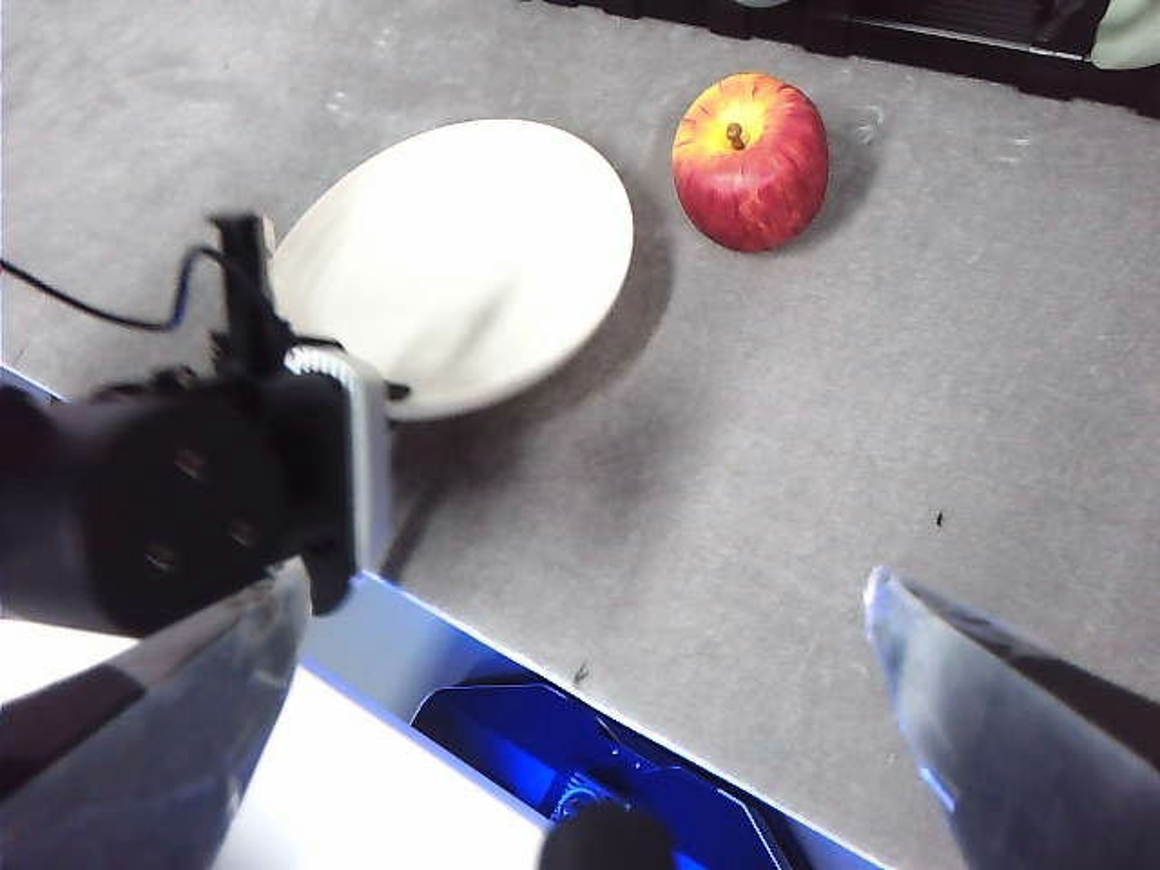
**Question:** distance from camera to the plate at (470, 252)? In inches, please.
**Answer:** 17.9

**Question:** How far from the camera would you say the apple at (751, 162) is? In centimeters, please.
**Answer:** 34.7

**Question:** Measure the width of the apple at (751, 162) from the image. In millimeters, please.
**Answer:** 68

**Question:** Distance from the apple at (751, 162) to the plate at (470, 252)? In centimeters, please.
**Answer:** 17.4

